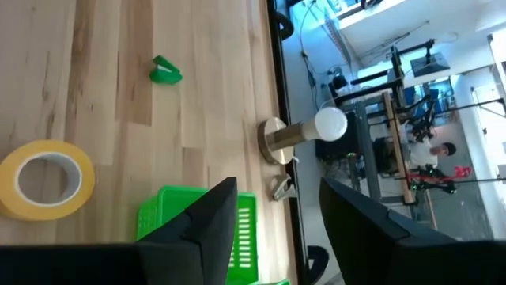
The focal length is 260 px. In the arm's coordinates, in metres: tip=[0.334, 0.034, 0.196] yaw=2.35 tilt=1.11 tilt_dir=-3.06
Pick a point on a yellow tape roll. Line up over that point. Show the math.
Yellow tape roll: at (57, 151)
Going straight down, the gripper lands at: (81, 218)
Error right in the picture ≈ -0.039 m
Error up in the picture ≈ 0.046 m
Picture right, in the arm's axes = (cos(yaw), sin(yaw)) = (cos(2.35), sin(2.35)) = (-0.703, 0.711)
Picture up, in the arm's axes = (-sin(yaw), cos(yaw)) = (-0.711, -0.703)
Move = error right * picture right + error up * picture up = -0.039 * (-0.703, 0.711) + 0.046 * (-0.711, -0.703) = (-0.005, -0.060) m
Target = tip + move = (0.334, 0.034) + (-0.005, -0.060) = (0.329, -0.026) m
Length of the move = sqrt((-0.005)^2 + (-0.060)^2) = 0.060 m
Lined up to begin with (within 0.02 m)? 0.060 >= 0.02, so no
